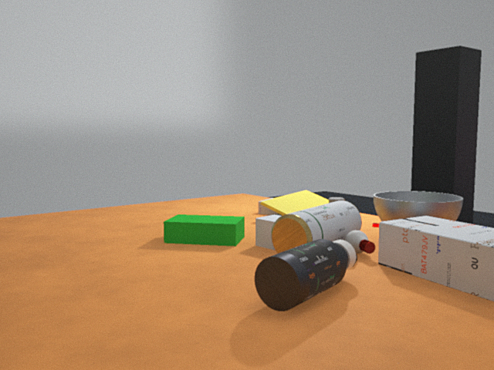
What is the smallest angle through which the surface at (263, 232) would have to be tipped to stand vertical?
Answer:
around 0 deg
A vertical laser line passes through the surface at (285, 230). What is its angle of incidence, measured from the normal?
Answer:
around 90 deg
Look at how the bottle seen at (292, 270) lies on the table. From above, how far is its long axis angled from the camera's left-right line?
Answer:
around 52 deg
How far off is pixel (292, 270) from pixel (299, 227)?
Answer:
around 14.4 centimeters
